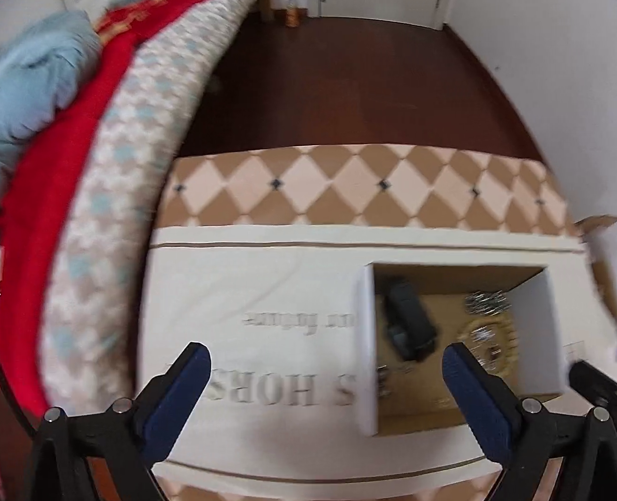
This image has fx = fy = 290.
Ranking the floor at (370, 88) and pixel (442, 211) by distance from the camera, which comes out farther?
the floor at (370, 88)
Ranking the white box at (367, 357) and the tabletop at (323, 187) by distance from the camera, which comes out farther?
the tabletop
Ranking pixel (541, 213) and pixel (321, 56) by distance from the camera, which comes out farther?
pixel (321, 56)
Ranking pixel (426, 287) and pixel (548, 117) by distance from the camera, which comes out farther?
pixel (548, 117)
